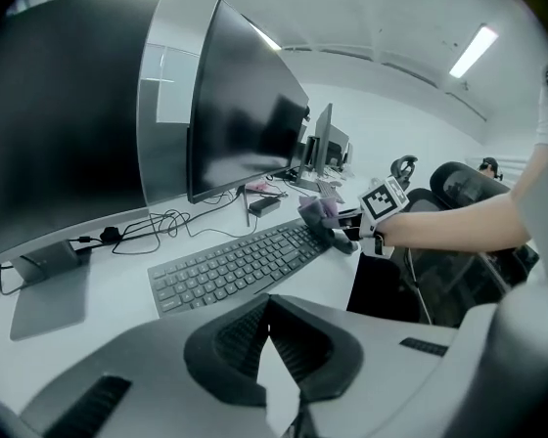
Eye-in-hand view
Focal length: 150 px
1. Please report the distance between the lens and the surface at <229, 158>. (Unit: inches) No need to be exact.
12 in.
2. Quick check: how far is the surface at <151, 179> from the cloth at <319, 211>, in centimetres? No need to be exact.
50 cm.
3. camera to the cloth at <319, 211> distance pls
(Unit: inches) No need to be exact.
15 in.
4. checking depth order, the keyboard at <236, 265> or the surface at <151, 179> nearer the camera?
The keyboard at <236, 265>.
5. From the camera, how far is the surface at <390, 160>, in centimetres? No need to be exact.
245 cm.
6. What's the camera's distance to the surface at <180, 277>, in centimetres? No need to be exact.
21 cm.
